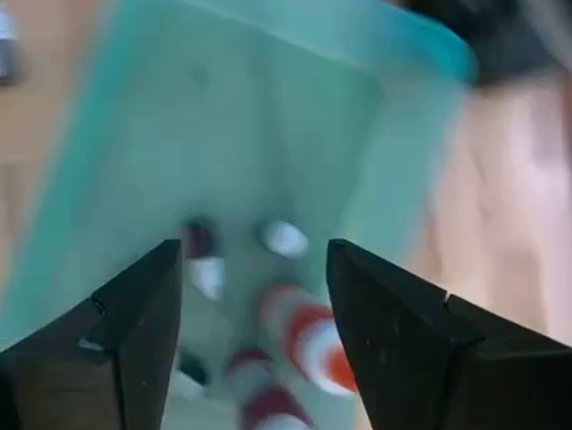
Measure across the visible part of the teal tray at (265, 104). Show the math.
True size ≈ 23.5 cm
Edges: (63, 128), (404, 254)
Size in the image = sqrt((404 - 63)^2 + (254 - 128)^2) = 364 px
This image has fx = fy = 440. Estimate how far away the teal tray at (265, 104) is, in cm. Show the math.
Depth = focal length * true size / size in the image = 440 * 23.5 / 364 = 28.4 cm
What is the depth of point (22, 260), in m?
0.268
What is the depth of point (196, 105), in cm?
28.3
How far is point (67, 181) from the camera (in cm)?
27.2
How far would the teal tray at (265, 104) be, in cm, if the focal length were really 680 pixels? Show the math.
Depth = focal length * true size / size in the image = 680 * 23.5 / 364 = 43.9 cm
